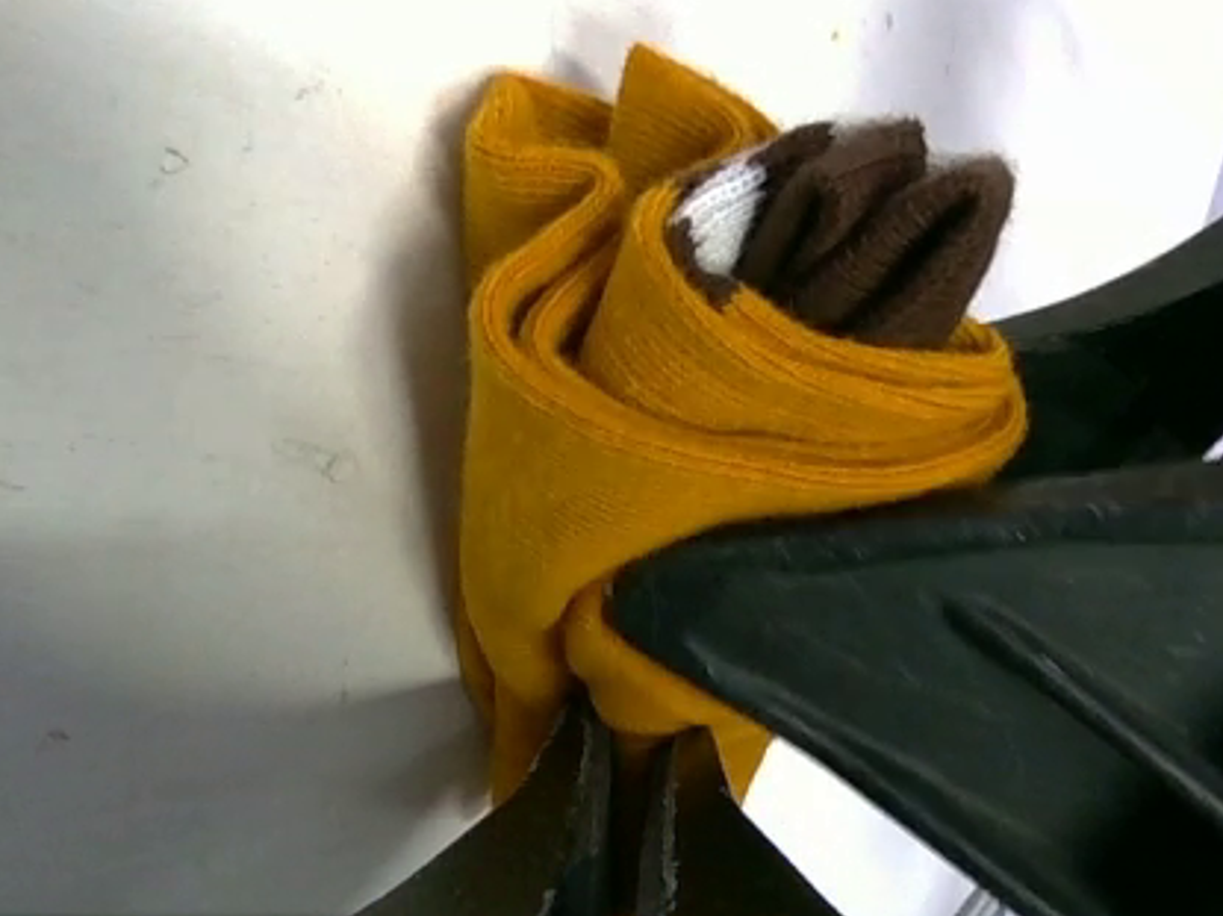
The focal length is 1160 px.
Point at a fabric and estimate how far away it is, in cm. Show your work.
Location: (652, 407)
Endpoints: (469, 421), (1023, 428)
Size in pixels = √((1023 − 469)² + (428 − 421)²) = 554 px
Real size ≈ 5.8 cm
Distance = focal length × real size / size in pixels = 1160 × 5.8 / 554 = 12.1 cm
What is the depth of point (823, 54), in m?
0.182
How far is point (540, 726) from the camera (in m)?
0.143
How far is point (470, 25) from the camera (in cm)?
11.4
